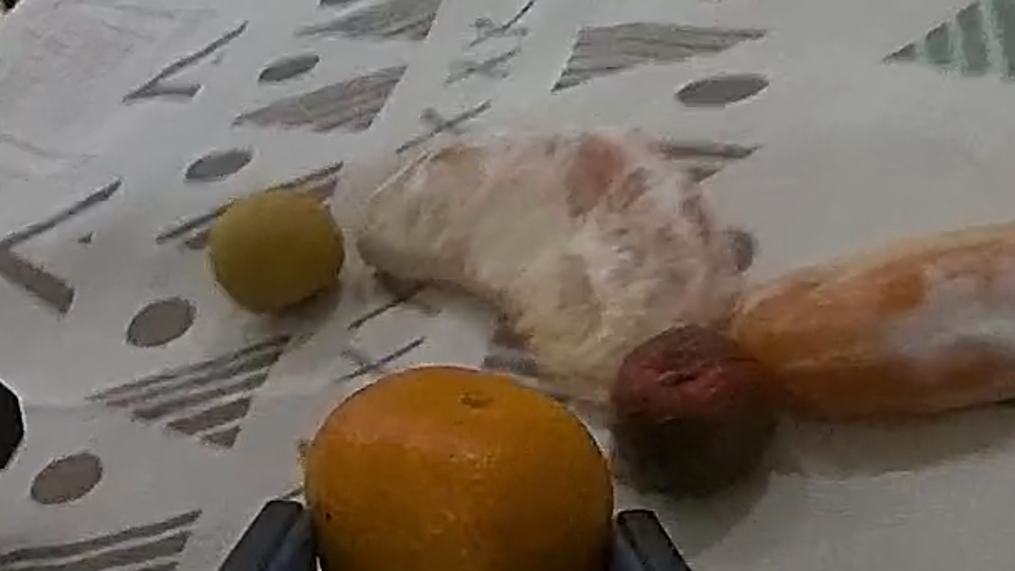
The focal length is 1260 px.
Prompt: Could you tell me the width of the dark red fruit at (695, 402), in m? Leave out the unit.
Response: 0.024

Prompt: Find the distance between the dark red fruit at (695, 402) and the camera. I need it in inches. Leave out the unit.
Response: 7.0

